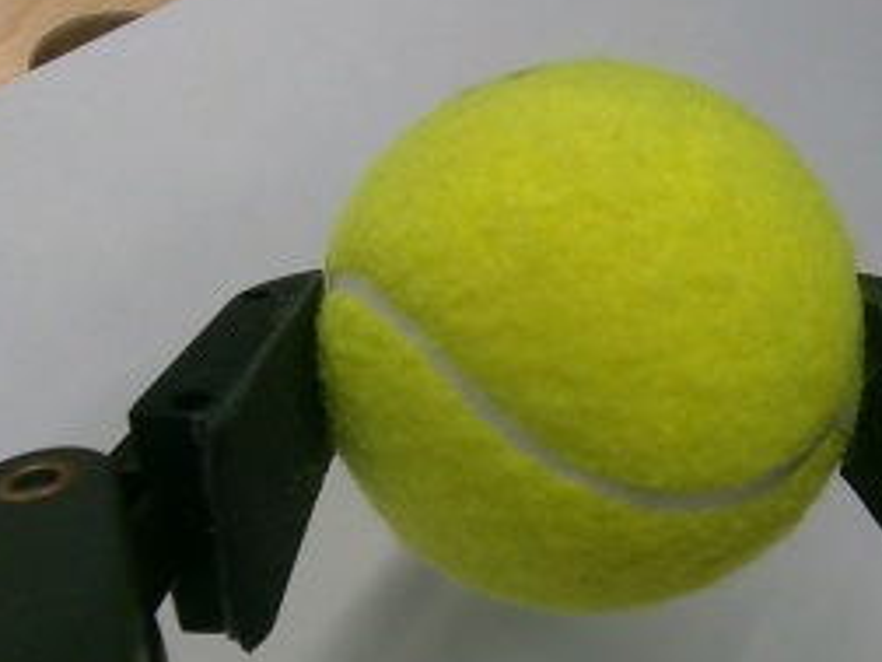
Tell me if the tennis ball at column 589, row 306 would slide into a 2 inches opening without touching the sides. nope
